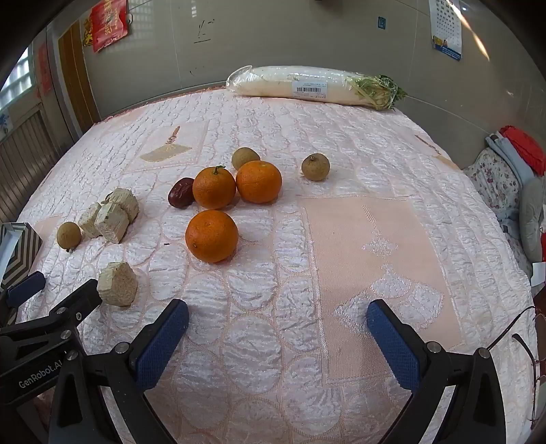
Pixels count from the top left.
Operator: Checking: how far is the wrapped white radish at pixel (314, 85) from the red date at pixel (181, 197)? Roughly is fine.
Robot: 0.30 m
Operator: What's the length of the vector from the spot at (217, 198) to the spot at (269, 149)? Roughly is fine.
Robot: 0.10 m
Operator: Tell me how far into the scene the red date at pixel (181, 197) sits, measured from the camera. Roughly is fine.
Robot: 0.15 m
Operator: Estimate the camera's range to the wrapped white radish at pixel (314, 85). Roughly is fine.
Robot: 0.28 m
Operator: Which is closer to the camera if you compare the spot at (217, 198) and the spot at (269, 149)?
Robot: The spot at (217, 198)
